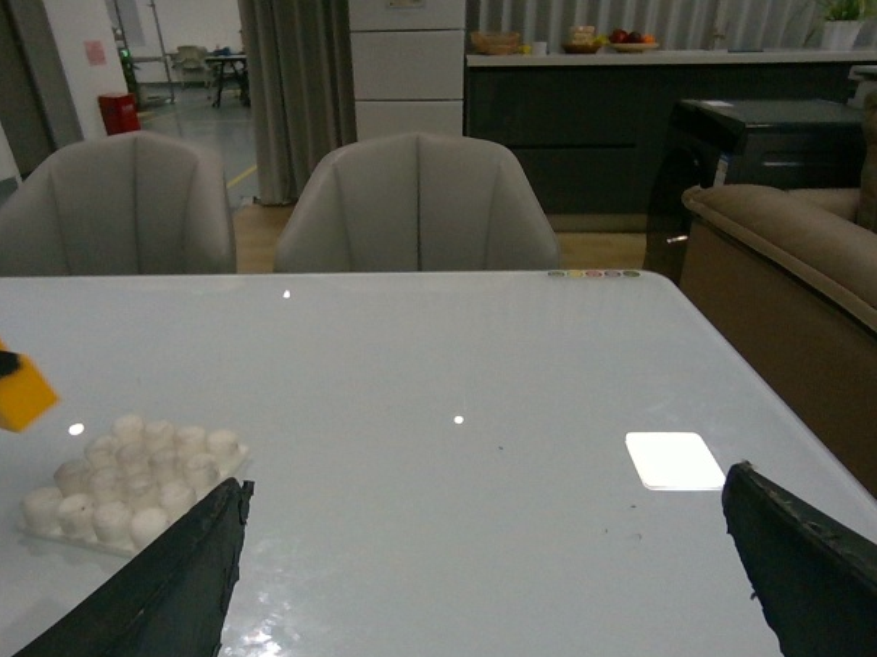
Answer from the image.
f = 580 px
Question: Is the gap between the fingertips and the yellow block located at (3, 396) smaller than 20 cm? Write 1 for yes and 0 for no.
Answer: 0

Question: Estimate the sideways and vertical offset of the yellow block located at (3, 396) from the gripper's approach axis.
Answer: 24.2 cm to the left, then 11.4 cm down

